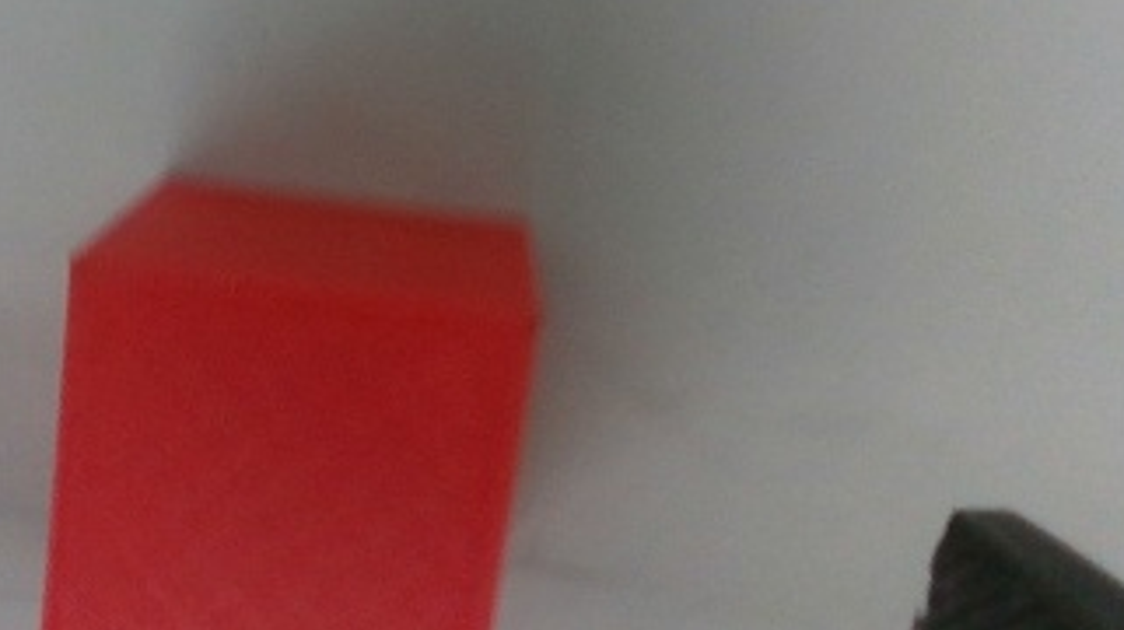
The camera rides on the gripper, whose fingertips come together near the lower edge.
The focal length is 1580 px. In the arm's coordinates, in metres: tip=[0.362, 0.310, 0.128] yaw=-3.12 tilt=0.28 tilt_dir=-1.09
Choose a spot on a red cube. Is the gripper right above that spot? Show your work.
Red cube: at (288, 446)
Spot straight below the gripper: (470, 462)
Error right in the picture: about -0.018 m
Error up in the picture: about 0.002 m
Picture right, in the arm's axes = (cos(yaw), sin(yaw)) = (cos(-3.12), sin(-3.12)) = (-1.000, -0.022)
Picture up, in the arm's axes = (-sin(yaw), cos(yaw)) = (0.022, -1.000)
Move = error right * picture right + error up * picture up = -0.018 * (-1.000, -0.022) + 0.002 * (0.022, -1.000) = (0.018, -0.002) m
Goal = tip + move = (0.362, 0.310) + (0.018, -0.002) = (0.380, 0.308) m
Length of the move = sqrt(0.018^2 + (-0.002)^2) = 0.018 m
Lined up (within 0.02 m)? 0.018 < 0.02, so yes
